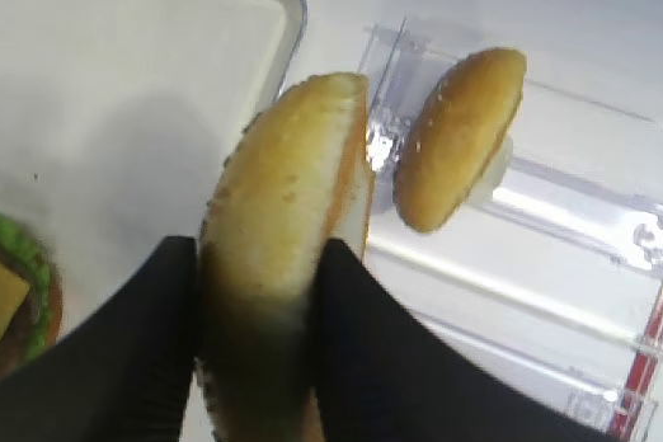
longest extent of the bun near (457, 133): 87 mm
the bun near (457, 133) width: 37 mm
the bun near (457, 133) observed depth: 258 mm
